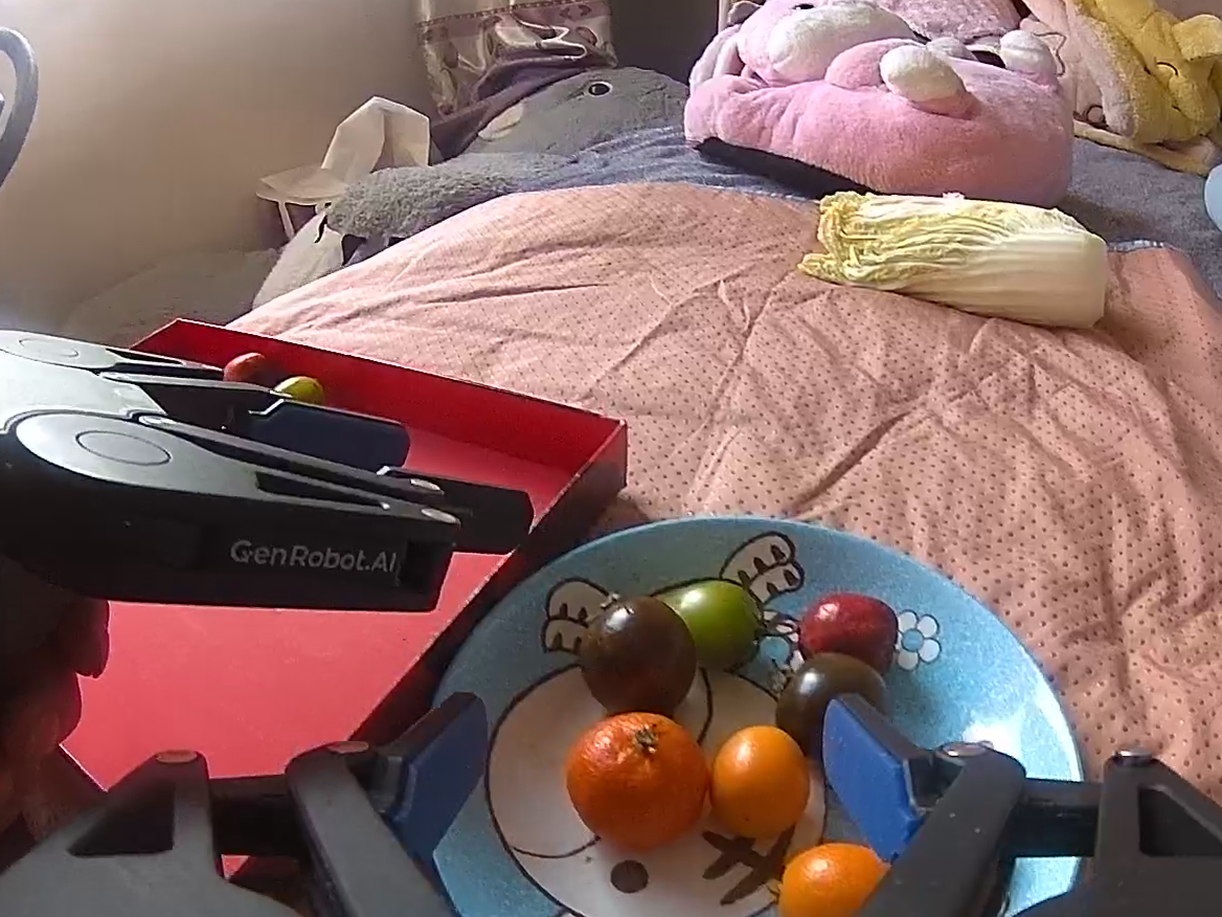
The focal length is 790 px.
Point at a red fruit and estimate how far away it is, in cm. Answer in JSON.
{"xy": [841, 623], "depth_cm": 25.9}
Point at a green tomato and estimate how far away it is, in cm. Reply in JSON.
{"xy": [724, 619], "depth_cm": 26.4}
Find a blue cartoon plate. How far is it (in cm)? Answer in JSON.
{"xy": [515, 859], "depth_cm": 21.4}
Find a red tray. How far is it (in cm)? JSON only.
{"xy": [236, 685], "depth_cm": 25.7}
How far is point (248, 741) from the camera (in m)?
0.239
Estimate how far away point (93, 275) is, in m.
1.005
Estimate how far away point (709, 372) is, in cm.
41.7
